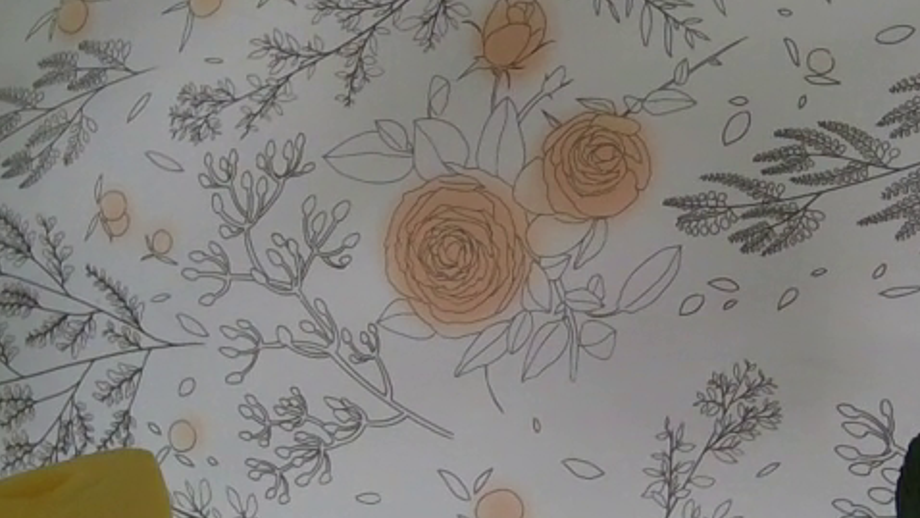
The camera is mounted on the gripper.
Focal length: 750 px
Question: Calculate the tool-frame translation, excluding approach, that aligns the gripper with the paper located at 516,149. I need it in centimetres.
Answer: left by 0.3 centimeters / up by 0.2 centimeters

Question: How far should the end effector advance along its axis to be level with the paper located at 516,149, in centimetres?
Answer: 10.5 centimeters

